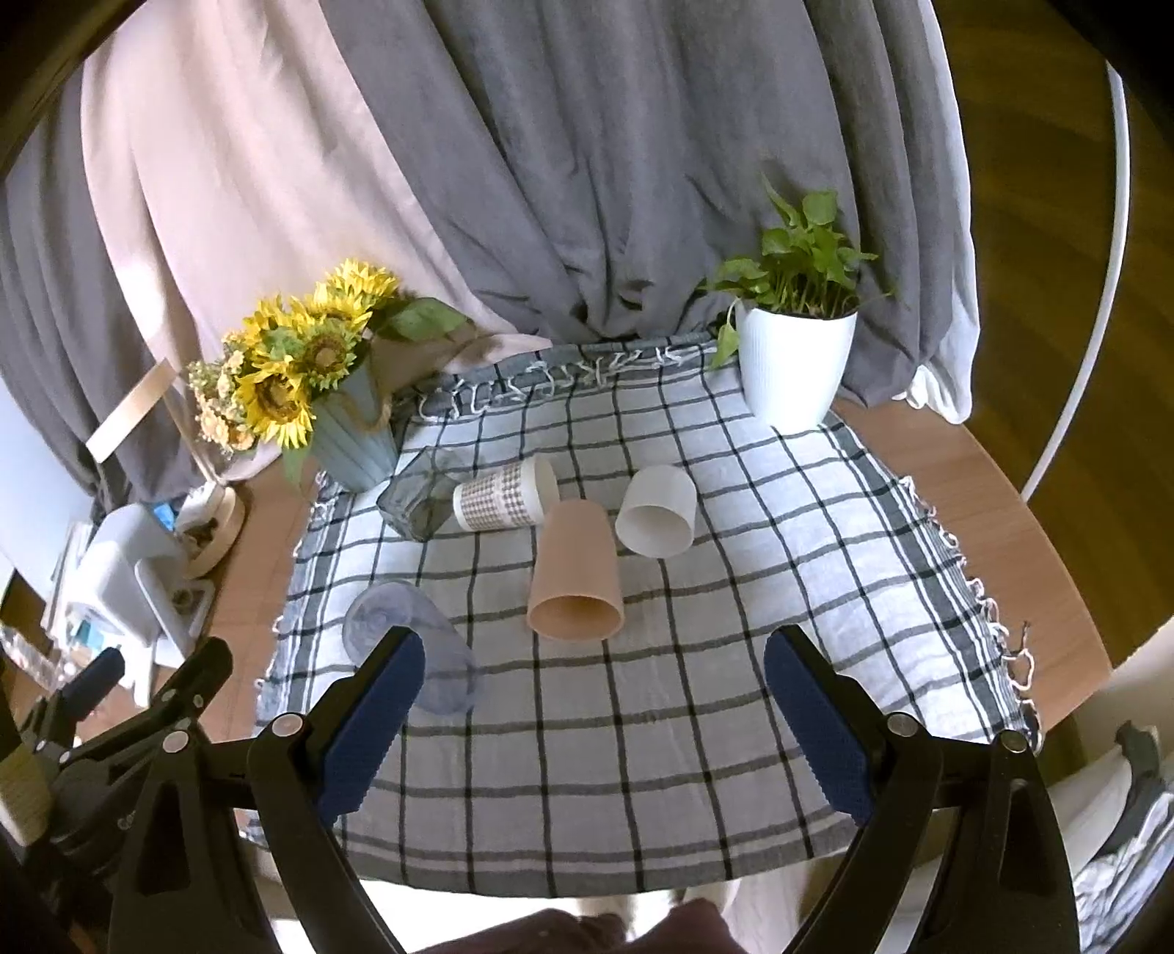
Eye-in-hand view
The width across the white cup at <654, 525> works out to 0.062 m.
Looking through the camera, the white pot is about 0.417 m away.
In camera coordinates, the white cup at <654, 525> has a depth of 0.387 m.
Comparing the green plant at <805, 273> and the checked cloth, the more distant object is the green plant.
